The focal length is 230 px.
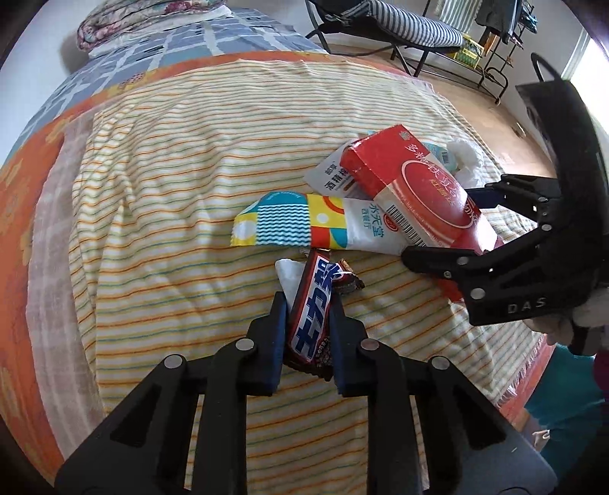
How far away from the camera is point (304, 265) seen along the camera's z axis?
12.1cm

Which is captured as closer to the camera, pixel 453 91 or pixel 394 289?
pixel 394 289

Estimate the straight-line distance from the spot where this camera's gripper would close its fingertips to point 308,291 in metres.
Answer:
0.024

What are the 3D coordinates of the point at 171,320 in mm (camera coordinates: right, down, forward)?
(-75, 45, 111)

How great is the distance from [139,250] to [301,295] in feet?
0.355

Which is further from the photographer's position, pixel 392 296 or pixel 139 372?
pixel 392 296

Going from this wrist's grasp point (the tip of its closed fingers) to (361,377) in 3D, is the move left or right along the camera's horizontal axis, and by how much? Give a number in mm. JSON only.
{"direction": "right", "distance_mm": 18}

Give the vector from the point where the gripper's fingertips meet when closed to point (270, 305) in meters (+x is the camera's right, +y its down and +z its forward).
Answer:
(-0.019, 0.001, -0.005)

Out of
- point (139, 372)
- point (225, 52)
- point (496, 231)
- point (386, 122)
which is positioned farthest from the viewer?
point (225, 52)

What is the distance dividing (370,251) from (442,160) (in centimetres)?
15.0

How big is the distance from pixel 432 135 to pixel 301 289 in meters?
0.264

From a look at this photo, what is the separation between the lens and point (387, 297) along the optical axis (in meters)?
0.139

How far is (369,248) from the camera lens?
5.55 inches

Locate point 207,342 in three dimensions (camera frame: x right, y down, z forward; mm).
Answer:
(-53, 55, 110)

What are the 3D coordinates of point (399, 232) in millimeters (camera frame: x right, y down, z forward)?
(62, -5, 148)

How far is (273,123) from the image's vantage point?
7.69 inches

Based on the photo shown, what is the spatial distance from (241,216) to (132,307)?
0.090 meters

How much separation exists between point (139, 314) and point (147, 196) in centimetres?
8.5

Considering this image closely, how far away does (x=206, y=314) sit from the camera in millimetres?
117

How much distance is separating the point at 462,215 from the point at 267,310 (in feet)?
0.500

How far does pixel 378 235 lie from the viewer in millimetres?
143

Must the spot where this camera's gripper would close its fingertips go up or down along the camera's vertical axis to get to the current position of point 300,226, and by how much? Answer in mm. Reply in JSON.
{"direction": "up", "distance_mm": 43}

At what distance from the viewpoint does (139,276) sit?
11.7 centimetres

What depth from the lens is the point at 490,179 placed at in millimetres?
243

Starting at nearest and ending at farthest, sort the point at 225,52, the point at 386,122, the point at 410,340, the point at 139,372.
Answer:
the point at 139,372 → the point at 410,340 → the point at 386,122 → the point at 225,52

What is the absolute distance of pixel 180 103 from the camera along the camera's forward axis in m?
0.194

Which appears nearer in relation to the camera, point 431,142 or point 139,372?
point 139,372
